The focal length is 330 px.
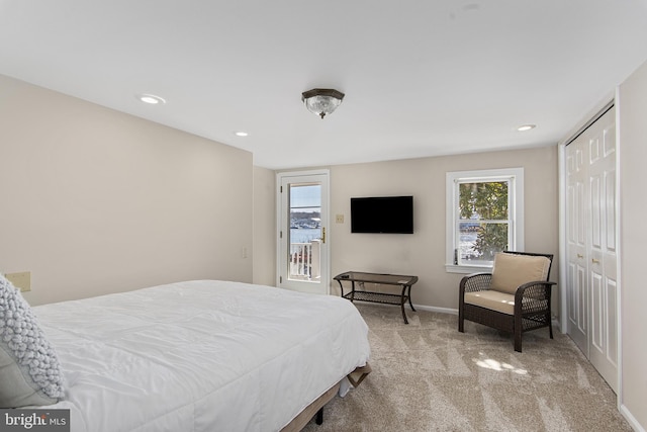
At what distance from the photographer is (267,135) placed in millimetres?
3512

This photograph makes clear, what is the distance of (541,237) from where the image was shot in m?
4.07

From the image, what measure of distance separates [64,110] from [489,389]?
3704 mm

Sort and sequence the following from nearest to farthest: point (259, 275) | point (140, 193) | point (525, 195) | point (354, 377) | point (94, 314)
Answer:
point (94, 314) → point (354, 377) → point (140, 193) → point (525, 195) → point (259, 275)

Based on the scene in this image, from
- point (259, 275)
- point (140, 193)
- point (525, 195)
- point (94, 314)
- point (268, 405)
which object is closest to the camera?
point (268, 405)

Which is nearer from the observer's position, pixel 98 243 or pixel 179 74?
pixel 179 74

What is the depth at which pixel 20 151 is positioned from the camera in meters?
2.17

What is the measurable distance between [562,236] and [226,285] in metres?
3.64

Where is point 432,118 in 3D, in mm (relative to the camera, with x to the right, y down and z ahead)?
(972, -868, 2969)

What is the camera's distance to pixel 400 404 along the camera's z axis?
7.37 ft

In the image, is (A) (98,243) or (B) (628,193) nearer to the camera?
(B) (628,193)

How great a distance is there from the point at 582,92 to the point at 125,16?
114 inches

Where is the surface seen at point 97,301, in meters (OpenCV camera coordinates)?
(-1.48, 0.56, 2.18)

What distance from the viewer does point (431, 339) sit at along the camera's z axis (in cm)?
349

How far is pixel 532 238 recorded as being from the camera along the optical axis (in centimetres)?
411

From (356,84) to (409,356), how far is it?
7.84ft

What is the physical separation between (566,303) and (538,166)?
5.32 feet

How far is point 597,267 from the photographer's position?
2697 mm

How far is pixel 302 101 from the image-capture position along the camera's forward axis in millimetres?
2545

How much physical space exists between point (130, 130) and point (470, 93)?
2.75 metres

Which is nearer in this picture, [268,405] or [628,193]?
[268,405]

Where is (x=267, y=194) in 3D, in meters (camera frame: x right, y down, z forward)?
(-0.95, -0.36, 5.62)

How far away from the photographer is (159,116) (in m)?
2.90
